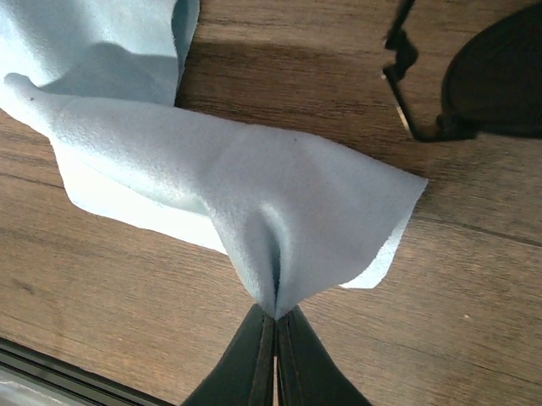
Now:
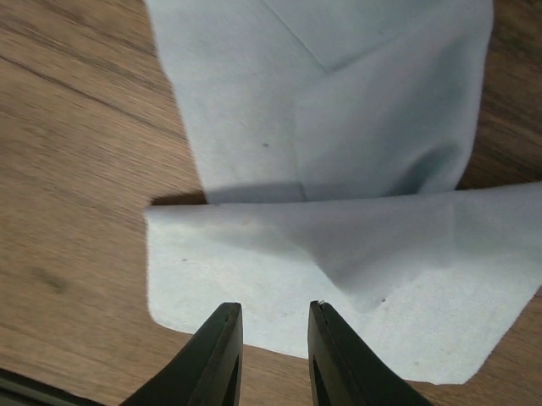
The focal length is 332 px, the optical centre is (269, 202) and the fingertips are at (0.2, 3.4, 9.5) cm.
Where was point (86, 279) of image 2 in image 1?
[36, 281]
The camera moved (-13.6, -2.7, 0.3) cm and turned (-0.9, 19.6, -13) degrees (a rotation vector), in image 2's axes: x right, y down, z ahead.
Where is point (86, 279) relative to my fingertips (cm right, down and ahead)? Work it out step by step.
In image 1: (36, 281)
Lens distortion: small
With the camera's turn undone = (36, 281) rotated by (0.9, -19.6, 13) degrees = (-217, 214)
Shift in x = -217 − 86 = -303 px
Pixels from centre = -217 − 269 = -486 px
Depth = (focal length × move right − pixels from centre × move ahead) ÷ shift = (332 × (-13.6) − (-486) × 0.3) ÷ (-303) = (-4515.2 − (-145.8)) ÷ (-303) = -4369.4 ÷ (-303) = 14.4 cm
Right of the camera = (x − centre x) × depth ÷ focal length = (86 − 269) × 14.4 ÷ 332 = -7.9 cm
Down from the camera = (y − centre y) × depth ÷ focal length = (279 − 202) × 14.4 ÷ 332 = 3.3 cm
From the fingertips = (right, down, depth) − fingertips = (-7.9, 3.3, 14.4) − (0.2, 3.4, 9.5) = (-8.1, -0.1, 4.9) cm
Between the fingers? no
